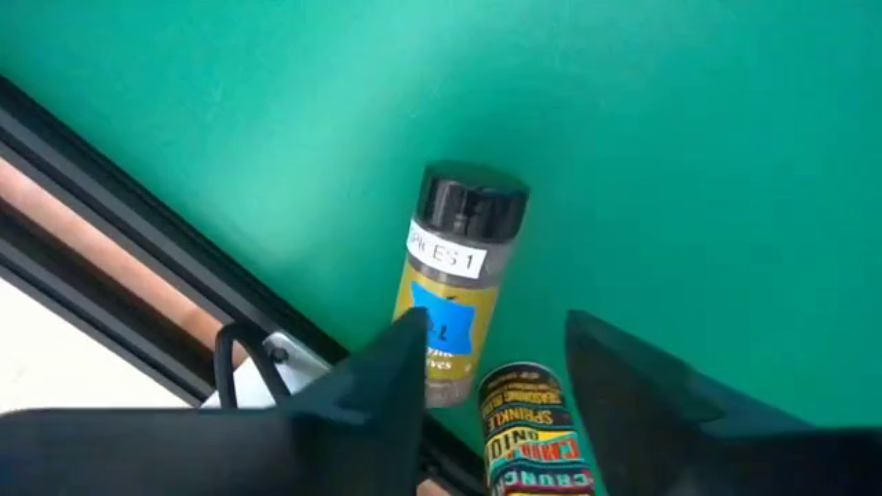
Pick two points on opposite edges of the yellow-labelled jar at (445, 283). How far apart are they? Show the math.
Real size ≈ 4.0 cm
Edges: (404, 271), (496, 298)
Size in the image = √((496 - 404)² + (298 - 271)²) = 96 px
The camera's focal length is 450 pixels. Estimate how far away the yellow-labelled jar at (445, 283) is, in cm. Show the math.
Distance from the camera = focal length · real size / size in the image = 450 · 4.0 / 96 = 18.8 cm
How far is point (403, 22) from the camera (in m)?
0.187
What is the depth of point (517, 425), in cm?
20.7
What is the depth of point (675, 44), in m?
0.189
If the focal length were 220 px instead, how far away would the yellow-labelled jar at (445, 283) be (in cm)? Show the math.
Distance from the camera = focal length · real size / size in the image = 220 · 4.0 / 96 = 9.2 cm
